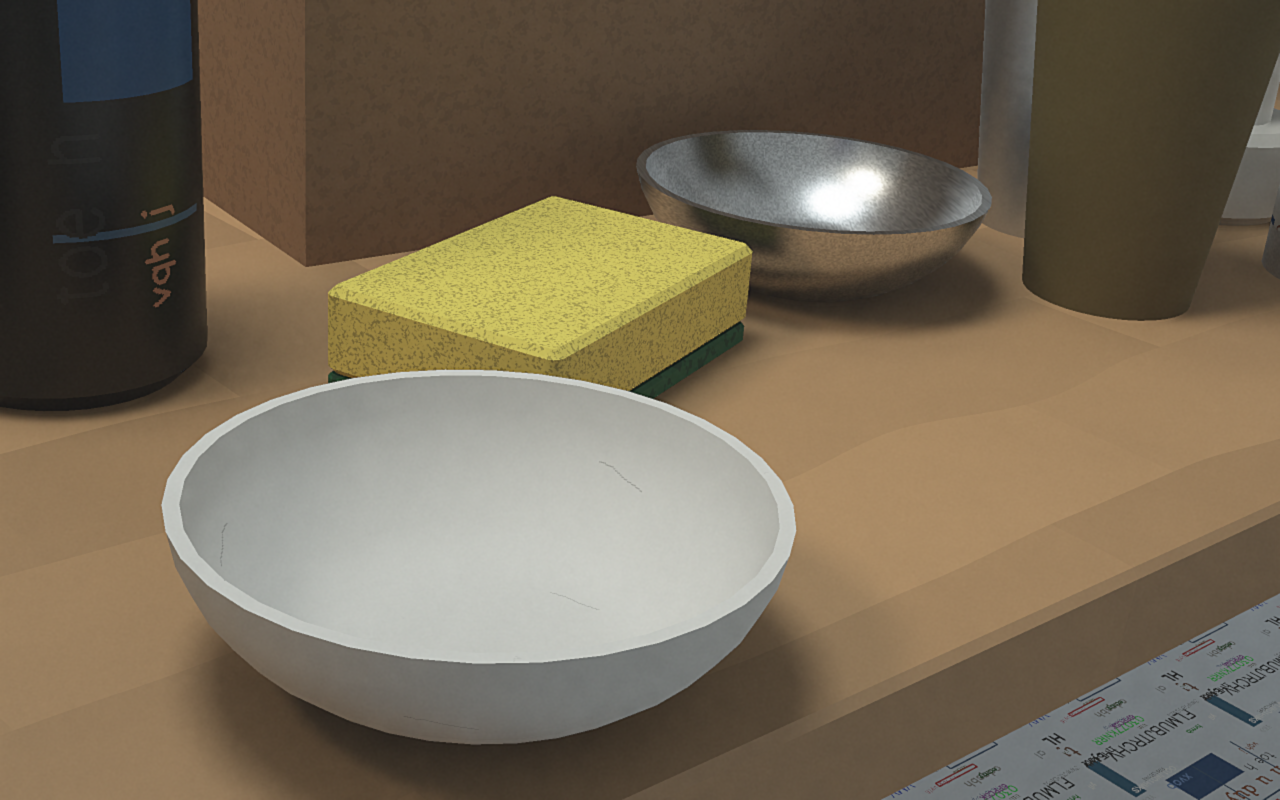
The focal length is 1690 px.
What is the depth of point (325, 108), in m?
0.50
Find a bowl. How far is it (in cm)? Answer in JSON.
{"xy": [818, 199], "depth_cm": 57.3}
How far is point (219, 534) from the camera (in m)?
0.32
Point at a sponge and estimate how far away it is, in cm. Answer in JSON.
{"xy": [549, 301], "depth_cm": 41.8}
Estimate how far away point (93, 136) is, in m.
0.38
